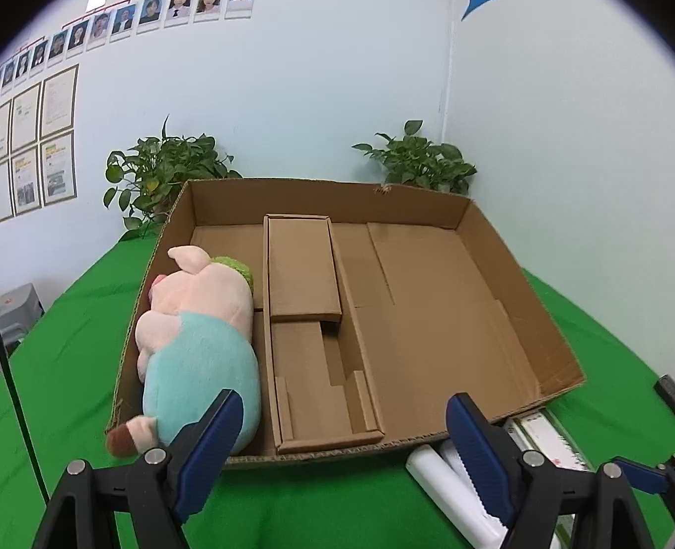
Input: In terms of distance from the camera, by what margin does the cardboard box located at [530, 314] exceed the green table located at [291, 527]? In centimetres, please. A rough figure will do. Leave out the unit.
Output: 18
Input: In terms of distance from the camera, by what margin does the spot at [213, 146] exceed the spot at [117, 507]? In centimetres, please. A rough figure will do. Leave out the unit.
Output: 103
Input: In terms of distance from the camera, by what margin does the spot at [324, 150] exceed the spot at [258, 428]? In centimetres, please. A rough figure will do. Leave out the unit.
Output: 102
Input: In terms of distance from the camera, by what margin does the spot at [257, 93] exceed the spot at [476, 530]? In centimetres, please. A rough figure will do. Leave out the unit.
Output: 93
Input: Depth of the spot at [532, 388] from the viewer? In centimetres, please. A rough figure will do. Leave out the unit.
Output: 31
Input: If you measured straight from the green table located at [291, 527] to the cardboard box located at [530, 314] with a ruler, what would you get? In centimetres, please. A rough figure will do. Leave out the unit.
Output: 37
Input: In the actual world, the spot at [117, 507] is how far from the spot at [257, 93]? In centimetres, please. A rough figure will do. Leave out the unit.
Output: 134
Input: Report the point-to-point distance between the spot at [476, 530] and the spot at [532, 388]. In centimetres, please. A rough figure will do. Leave out the unit.
Output: 22
